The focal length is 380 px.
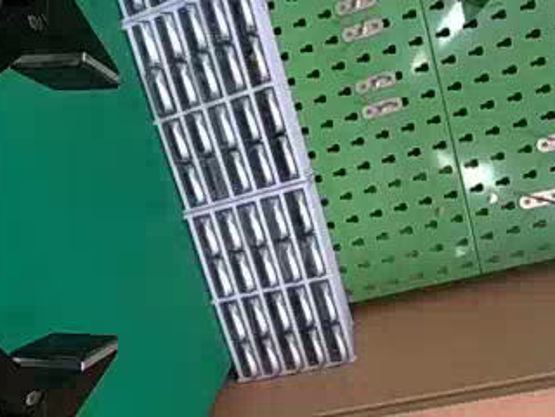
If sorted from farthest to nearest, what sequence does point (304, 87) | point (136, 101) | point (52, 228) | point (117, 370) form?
point (304, 87), point (136, 101), point (117, 370), point (52, 228)

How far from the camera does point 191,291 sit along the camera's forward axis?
63.3cm

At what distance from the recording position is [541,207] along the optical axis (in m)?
0.695

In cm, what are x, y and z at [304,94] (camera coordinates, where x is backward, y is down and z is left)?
(-74.4, -22.6, -5.4)

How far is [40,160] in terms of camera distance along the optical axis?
420mm

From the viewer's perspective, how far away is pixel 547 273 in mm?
719

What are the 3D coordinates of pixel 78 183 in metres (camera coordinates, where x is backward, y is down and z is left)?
(-0.462, -0.030, 0.240)

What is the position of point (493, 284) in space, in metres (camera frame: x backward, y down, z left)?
(-0.747, 0.155, -0.445)

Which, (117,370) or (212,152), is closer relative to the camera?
(117,370)

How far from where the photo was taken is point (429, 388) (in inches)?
21.24

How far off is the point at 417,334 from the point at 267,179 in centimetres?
39.0

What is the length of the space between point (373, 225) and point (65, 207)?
0.549 m

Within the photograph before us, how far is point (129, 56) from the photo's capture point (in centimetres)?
62.3

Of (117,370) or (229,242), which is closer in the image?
(117,370)

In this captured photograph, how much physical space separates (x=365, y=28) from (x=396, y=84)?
0.120 metres

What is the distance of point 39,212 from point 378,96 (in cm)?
59.1

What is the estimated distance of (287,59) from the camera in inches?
29.29

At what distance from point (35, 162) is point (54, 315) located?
0.164m

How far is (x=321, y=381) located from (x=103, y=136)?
0.518 metres

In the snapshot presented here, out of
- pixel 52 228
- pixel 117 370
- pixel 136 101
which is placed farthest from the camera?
pixel 136 101

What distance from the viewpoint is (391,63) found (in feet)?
2.311

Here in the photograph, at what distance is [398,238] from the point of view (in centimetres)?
75.9

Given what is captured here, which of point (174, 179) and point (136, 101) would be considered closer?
point (136, 101)
